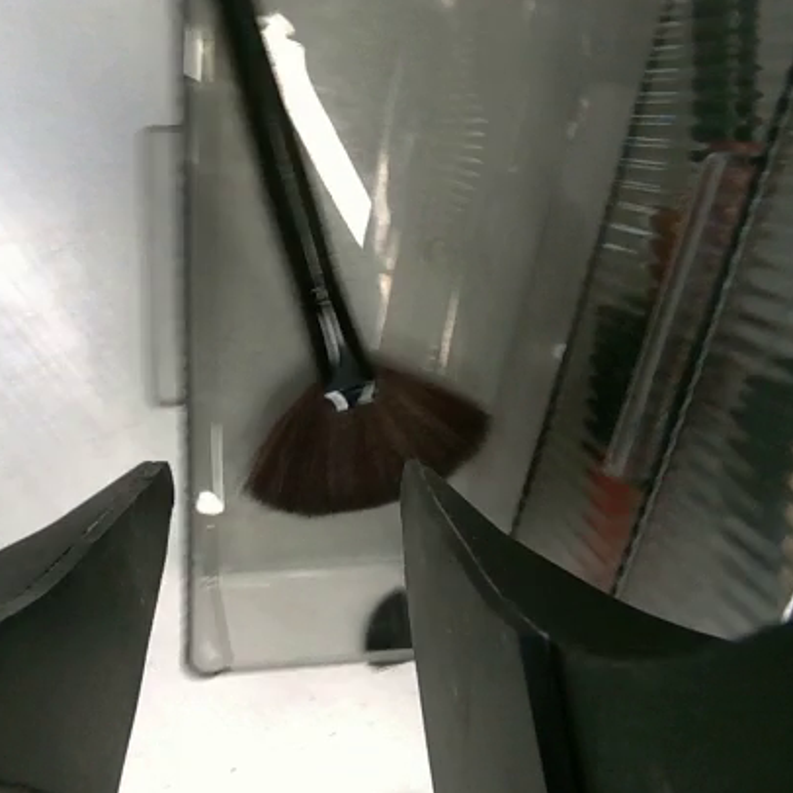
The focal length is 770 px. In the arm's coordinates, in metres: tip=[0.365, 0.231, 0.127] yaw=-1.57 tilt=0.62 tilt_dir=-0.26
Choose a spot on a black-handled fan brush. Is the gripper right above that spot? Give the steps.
Black-handled fan brush: at (366, 442)
Going straight down, the gripper lands at: (239, 349)
Error right in the picture ≈ 0.042 m
Error up in the picture ≈ -0.032 m
Picture right, in the arm's axes = (cos(yaw), sin(yaw)) = (cos(-1.57), sin(-1.57)) = (0.001, -1.000)
Picture up, in the arm's axes = (-sin(yaw), cos(yaw)) = (1.000, 0.001)
Move = error right × picture right + error up × picture up = 0.042 × (0.001, -1.000) + (-0.032) × (1.000, 0.001) = (-0.032, -0.042) m
New position = tip + move = (0.365, 0.231) + (-0.032, -0.042) = (0.333, 0.189) m
Length of the move = √((-0.032)² + (-0.042)²) = 0.053 m
Lined up (within 0.02 m)? 0.053 ≥ 0.02, so no
